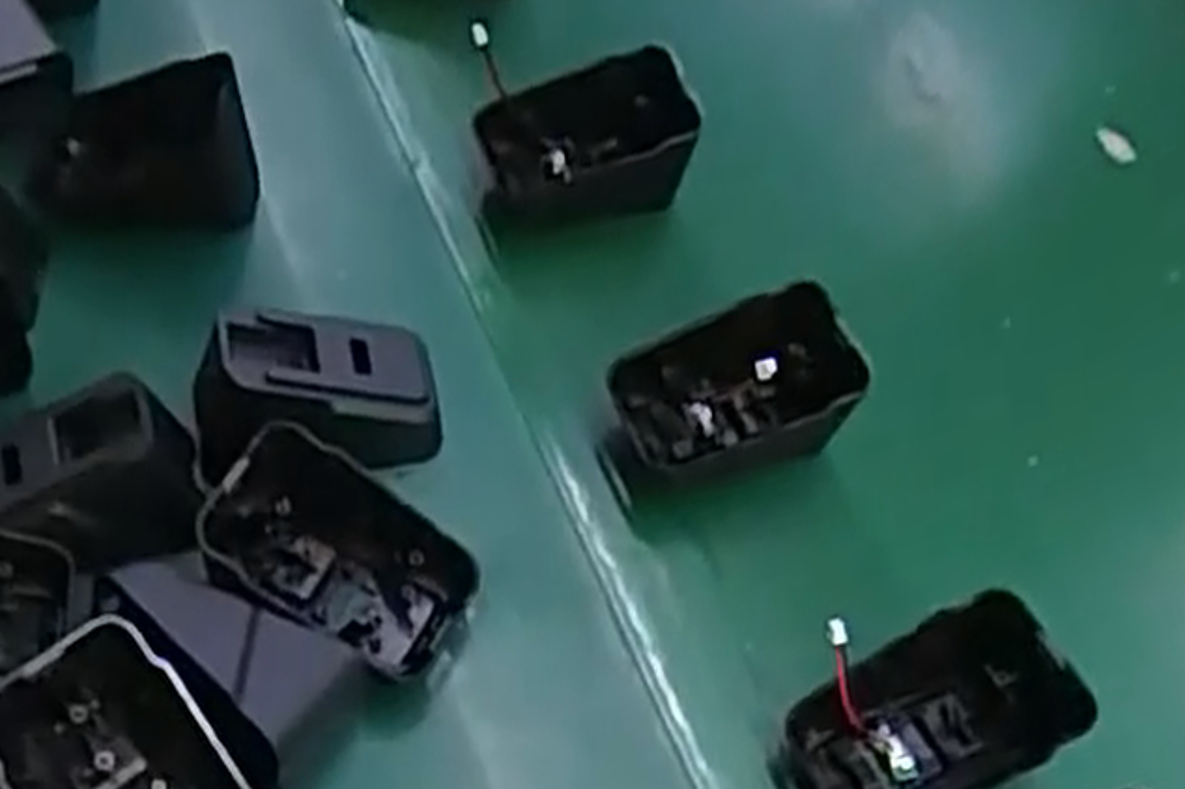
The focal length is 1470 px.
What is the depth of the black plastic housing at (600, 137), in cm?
49.3
